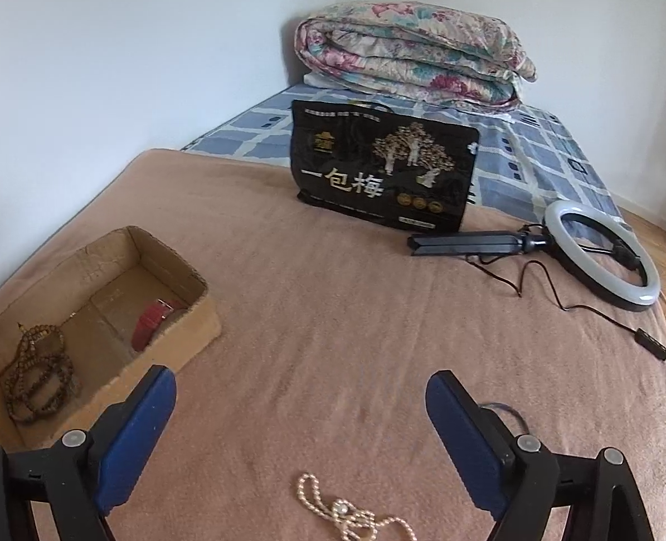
- shallower of the point at (5,208) and the point at (458,512): the point at (458,512)
- depth of the point at (80,329): 298 millimetres
- the point at (499,365) depth: 305 millimetres
- camera depth of the point at (57,65): 325 millimetres
- the point at (227,344) distance to camera: 311 millimetres
- lens-to-point at (344,440) distance: 251 millimetres
